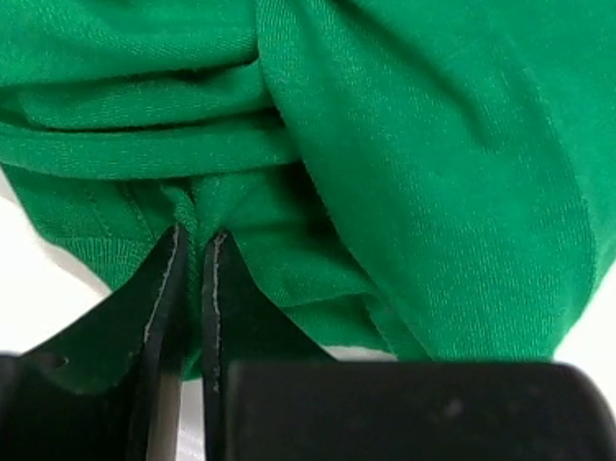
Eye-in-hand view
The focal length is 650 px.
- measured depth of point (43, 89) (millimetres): 126
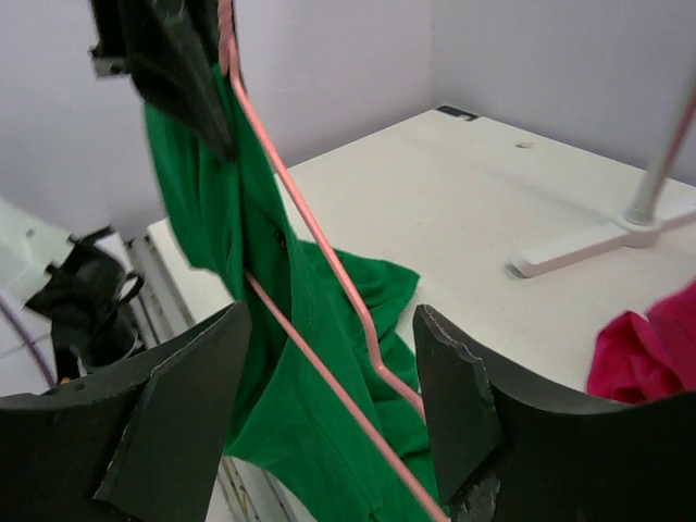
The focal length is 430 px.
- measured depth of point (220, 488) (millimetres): 379
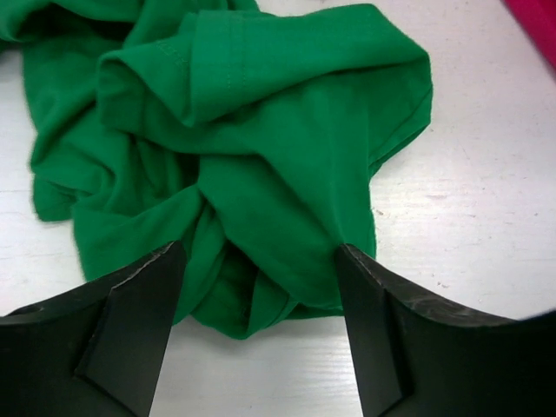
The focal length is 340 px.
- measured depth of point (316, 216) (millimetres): 138
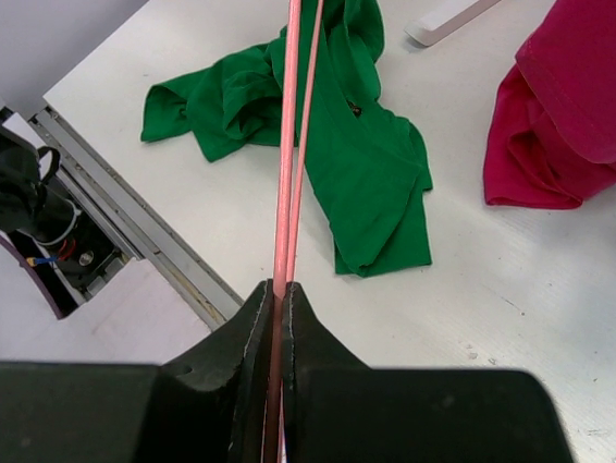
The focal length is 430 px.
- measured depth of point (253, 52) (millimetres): 529
